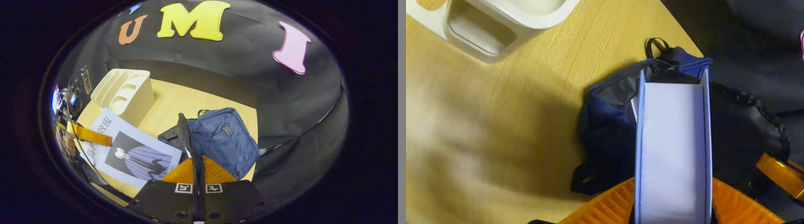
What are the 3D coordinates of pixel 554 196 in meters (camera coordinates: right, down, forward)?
(-0.082, 0.138, 0.289)

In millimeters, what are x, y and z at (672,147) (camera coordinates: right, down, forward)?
(35, 23, 111)

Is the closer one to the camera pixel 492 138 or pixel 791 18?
pixel 492 138

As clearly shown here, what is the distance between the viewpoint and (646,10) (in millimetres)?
440

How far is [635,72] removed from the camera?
32.9 centimetres

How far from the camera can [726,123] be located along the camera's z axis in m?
0.217

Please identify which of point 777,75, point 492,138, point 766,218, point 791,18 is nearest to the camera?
point 766,218

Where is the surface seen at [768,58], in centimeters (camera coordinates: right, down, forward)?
(49.5, -18.6, 50.3)

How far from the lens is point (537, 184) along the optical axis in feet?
0.902

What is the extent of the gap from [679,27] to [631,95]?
361 millimetres

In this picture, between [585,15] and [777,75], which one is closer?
[585,15]

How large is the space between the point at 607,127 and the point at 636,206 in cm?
20.6

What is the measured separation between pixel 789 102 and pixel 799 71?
5.10 inches

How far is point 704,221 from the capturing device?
3.53 inches

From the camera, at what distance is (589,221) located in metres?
0.095

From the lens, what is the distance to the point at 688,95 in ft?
0.389

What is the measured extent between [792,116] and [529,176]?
79.0 centimetres

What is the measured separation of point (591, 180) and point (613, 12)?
1.105 feet

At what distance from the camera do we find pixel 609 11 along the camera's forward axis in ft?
1.195

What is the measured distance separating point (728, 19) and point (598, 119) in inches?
17.60

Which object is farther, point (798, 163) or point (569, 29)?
point (798, 163)

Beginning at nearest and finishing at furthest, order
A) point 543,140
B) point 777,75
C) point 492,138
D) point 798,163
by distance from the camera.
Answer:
point 492,138
point 543,140
point 777,75
point 798,163

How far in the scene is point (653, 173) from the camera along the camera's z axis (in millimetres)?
109
